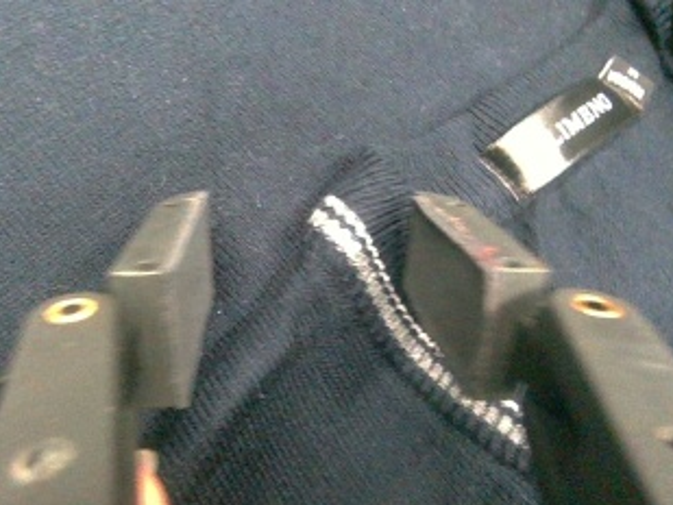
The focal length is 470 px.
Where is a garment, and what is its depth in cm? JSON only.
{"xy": [90, 109], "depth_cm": 9.9}
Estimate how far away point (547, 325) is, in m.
0.071
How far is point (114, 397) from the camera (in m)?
0.057
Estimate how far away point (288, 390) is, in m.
0.090
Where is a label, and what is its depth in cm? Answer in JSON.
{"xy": [595, 109], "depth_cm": 13.0}
